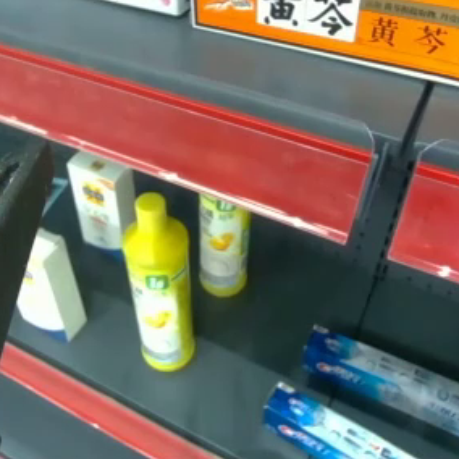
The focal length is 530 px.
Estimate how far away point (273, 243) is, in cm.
70.0
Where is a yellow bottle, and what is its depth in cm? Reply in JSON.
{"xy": [157, 235], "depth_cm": 46.2}
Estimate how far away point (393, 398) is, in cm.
54.5
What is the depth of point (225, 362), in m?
0.591
